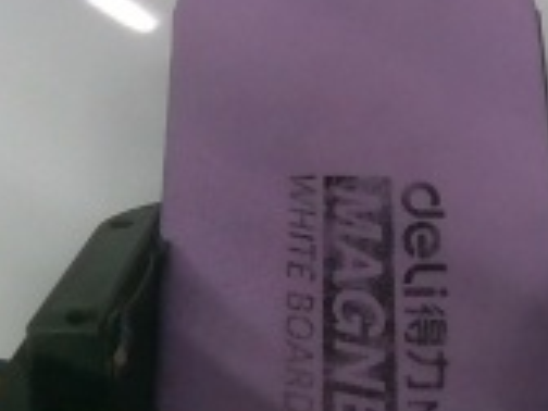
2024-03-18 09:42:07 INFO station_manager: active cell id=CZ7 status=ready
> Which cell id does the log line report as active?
The active cell id is CZ7.
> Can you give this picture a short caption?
Close-up of a whiteboard eraser
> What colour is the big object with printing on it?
Purple
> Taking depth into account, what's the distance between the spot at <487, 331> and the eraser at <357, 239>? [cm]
1.7 cm.
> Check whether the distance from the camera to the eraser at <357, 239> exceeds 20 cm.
No.
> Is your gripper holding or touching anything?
A dark gripper part on the left appears to be right up against the printed object, but I can't tell whether it's gripping it.
